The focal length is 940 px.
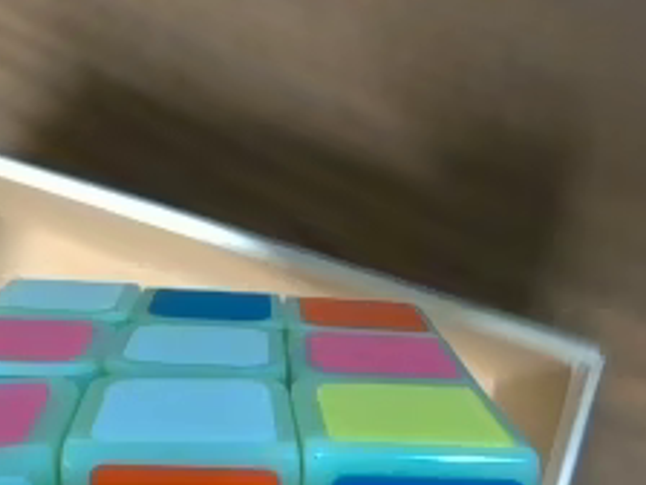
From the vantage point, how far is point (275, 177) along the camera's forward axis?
12.21 inches

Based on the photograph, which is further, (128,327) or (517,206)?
(517,206)

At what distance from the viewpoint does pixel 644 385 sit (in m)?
0.300

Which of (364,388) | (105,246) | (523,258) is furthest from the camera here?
(523,258)

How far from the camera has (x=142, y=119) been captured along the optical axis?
31.3 centimetres

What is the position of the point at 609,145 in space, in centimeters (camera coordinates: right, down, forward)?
(8.8, -3.0, 31.3)

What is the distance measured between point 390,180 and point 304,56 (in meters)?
0.051

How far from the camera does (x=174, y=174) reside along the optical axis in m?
0.310

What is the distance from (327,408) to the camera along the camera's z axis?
0.082 m

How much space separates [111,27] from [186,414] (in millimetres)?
264

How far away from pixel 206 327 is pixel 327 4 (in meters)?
0.233

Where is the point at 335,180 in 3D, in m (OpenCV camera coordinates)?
(0.003, -0.020, 0.310)

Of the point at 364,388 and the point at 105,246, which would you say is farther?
the point at 105,246

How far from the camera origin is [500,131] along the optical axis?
0.314 m

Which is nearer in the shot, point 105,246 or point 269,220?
point 105,246

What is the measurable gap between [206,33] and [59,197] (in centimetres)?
12.4

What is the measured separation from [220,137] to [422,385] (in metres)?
0.232

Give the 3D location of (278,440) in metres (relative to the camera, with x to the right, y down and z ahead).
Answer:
(-0.004, 0.016, 0.074)

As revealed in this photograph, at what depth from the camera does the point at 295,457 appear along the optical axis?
0.238 ft

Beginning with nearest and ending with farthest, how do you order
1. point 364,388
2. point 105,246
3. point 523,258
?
point 364,388, point 105,246, point 523,258

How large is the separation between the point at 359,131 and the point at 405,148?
0.016 m

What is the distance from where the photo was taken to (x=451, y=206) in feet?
1.015

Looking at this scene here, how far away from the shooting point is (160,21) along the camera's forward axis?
0.320 metres
